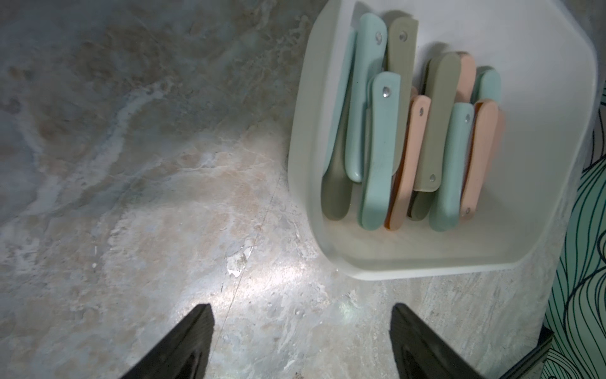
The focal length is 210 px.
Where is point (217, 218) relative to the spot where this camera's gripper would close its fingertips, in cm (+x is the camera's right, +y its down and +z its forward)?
(-5.4, -3.5, 4.7)

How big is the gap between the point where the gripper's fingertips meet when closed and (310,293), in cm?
9.2

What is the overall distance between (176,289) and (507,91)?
12.64 inches

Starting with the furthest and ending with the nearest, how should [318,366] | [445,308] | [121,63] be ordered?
[445,308] > [318,366] > [121,63]

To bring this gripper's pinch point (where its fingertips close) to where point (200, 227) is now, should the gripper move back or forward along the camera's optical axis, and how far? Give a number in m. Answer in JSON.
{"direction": "forward", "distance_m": 0.044}

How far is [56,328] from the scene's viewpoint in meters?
0.121

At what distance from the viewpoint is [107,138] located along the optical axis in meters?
0.111

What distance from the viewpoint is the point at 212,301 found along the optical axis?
0.150 m

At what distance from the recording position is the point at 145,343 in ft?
0.464

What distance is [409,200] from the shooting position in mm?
187

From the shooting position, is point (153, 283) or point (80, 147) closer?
point (80, 147)

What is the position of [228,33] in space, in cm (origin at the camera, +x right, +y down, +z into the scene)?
(-4.0, -8.5, 12.1)

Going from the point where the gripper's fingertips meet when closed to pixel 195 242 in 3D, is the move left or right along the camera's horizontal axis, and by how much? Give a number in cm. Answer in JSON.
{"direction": "left", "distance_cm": 6.8}

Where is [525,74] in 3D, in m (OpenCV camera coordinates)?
(0.195, -0.095, 0.182)

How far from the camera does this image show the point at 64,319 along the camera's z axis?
121mm

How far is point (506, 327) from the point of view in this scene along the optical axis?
36.8cm

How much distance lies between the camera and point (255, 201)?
15.0 cm

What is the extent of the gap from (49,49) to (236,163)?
0.310 ft

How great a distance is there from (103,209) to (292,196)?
0.111 metres

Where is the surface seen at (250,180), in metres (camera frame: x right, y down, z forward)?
(-0.033, -0.008, 0.145)

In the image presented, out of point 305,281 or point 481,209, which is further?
point 481,209

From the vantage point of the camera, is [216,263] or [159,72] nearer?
[159,72]

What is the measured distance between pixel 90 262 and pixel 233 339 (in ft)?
0.344

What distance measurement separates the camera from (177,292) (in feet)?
0.465

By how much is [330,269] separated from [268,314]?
61mm

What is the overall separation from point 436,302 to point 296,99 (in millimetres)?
283

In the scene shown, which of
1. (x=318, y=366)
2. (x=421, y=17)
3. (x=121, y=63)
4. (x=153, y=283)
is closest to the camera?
(x=121, y=63)
